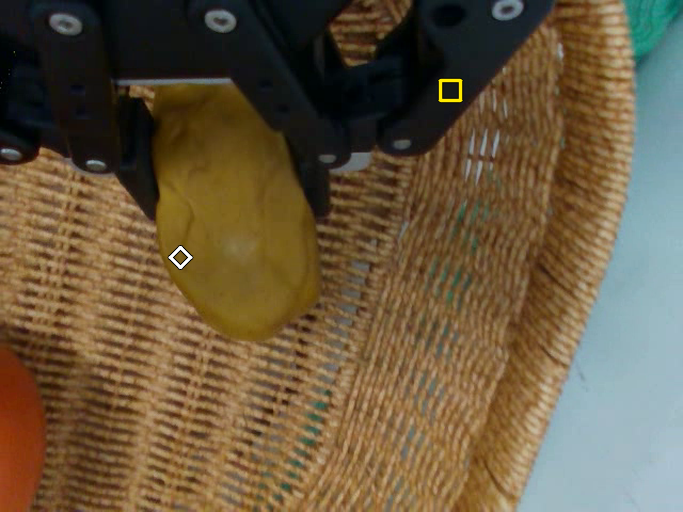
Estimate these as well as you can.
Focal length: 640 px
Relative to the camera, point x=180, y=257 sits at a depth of 17.8 cm.
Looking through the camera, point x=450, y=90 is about 12.1 cm away.
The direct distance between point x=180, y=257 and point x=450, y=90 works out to 9.2 cm.
